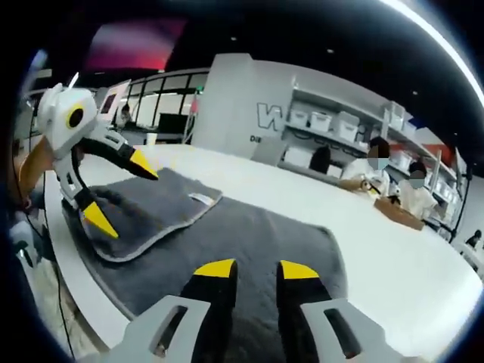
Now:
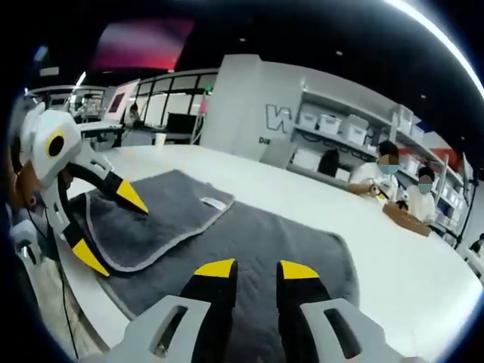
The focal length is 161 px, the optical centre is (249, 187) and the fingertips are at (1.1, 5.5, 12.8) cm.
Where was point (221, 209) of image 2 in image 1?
[208, 204]
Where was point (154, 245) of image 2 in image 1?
[143, 236]
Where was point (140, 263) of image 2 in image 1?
[129, 254]
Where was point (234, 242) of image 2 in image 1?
[222, 236]
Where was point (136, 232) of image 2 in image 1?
[126, 225]
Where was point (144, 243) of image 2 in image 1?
[133, 234]
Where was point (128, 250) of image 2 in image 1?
[117, 241]
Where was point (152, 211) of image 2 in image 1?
[141, 205]
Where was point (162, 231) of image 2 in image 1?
[151, 224]
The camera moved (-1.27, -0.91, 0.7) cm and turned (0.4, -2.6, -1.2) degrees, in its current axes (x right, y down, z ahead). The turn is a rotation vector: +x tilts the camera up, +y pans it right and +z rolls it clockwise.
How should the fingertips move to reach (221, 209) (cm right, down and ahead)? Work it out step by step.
In image 1: (208, 204)
Lens distortion: small
Without the rotation = (208, 204) rotated by (-0.4, 2.6, 1.2) degrees = (215, 204)
Shift in x = 215 - 221 = -6 px, too small to triangulate
Estimated depth ~ 32.2 cm
Right of the camera ~ -5.8 cm
Down from the camera ~ 4.3 cm
From the fingertips = (right, down, depth) - fingertips = (-5.8, 4.3, 32.2) - (1.1, 5.5, 12.8) = (-6.9, -1.2, 19.4) cm
Between the fingers? no
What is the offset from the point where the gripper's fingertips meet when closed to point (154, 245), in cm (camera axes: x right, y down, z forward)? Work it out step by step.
In image 1: (143, 236)
Lens distortion: significant, but it mostly cancels in the depth
Without the rotation = (143, 236) rotated by (-0.4, 2.6, 1.2) degrees = (152, 234)
Shift in y = 234 - 245 = -11 px
Pixels from centre = 234 - 187 = 47 px
Depth = (focal length * move down - pixels from centre * move ahead) / shift = (161 * (-0.91) - 47 * 0.7) / (-11) = (-146.51 - 32.9) / (-11) = -179.41 / (-11) = 16.3 cm
Right of the camera ~ -11.7 cm
Down from the camera ~ 7.1 cm
From the fingertips = (right, down, depth) - fingertips = (-11.7, 7.1, 16.3) - (1.1, 5.5, 12.8) = (-12.8, 1.6, 3.5) cm
Between the fingers? no
